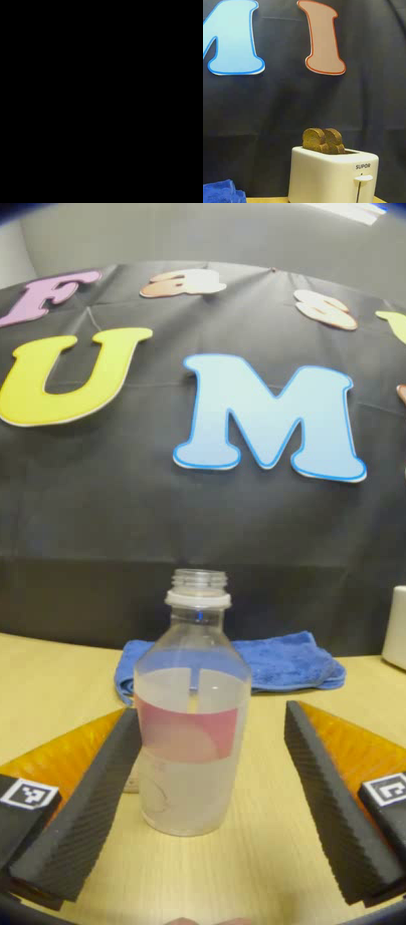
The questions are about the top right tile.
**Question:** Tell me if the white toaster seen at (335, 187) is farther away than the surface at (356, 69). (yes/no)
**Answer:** No

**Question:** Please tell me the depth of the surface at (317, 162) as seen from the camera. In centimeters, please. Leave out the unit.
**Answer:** 39

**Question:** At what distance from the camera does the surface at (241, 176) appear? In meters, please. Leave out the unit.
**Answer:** 0.50

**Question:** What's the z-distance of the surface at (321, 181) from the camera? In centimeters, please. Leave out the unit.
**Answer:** 36

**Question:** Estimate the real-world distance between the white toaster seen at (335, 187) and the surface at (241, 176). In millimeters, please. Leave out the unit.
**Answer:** 285

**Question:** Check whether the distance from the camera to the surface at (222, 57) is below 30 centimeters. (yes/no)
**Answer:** No

